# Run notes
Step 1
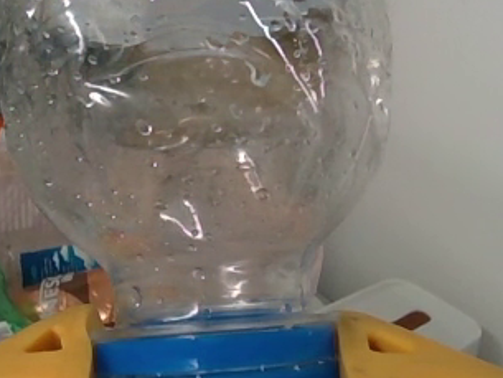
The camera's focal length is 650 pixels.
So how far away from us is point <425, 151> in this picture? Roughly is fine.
0.77 m
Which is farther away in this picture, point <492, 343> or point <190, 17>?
point <492, 343>
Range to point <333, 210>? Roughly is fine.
0.08 m
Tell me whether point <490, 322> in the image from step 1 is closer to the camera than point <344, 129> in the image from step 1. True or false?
false
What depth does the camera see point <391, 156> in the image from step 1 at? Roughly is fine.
0.81 m
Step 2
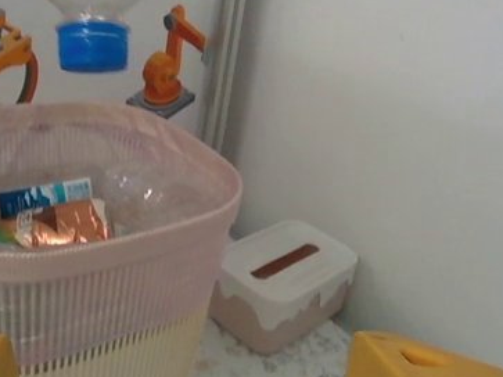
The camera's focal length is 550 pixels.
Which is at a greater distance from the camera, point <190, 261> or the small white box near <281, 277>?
the small white box near <281, 277>
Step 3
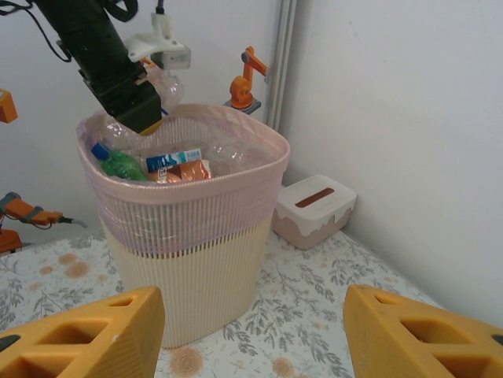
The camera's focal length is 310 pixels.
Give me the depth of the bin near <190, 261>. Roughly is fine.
0.37 m
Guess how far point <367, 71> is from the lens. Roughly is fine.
0.66 m
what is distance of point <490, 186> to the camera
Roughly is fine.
0.51 m
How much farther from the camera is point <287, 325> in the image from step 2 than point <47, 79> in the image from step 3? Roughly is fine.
0.13 m
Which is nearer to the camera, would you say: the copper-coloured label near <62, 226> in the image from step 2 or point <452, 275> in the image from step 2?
the copper-coloured label near <62, 226> in the image from step 2
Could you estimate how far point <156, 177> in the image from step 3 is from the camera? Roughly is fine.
0.43 m
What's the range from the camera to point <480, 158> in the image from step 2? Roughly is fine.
0.64 m
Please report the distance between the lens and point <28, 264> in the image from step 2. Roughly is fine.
0.30 m
